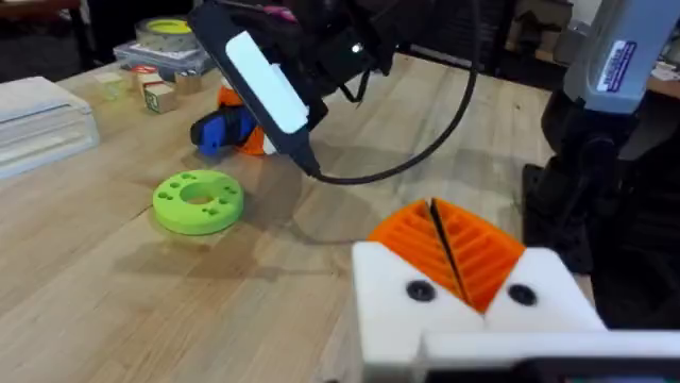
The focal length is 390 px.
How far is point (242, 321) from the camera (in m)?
0.312
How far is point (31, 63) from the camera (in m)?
2.503
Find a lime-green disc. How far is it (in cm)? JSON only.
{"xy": [199, 196], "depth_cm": 41.8}
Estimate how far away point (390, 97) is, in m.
0.715
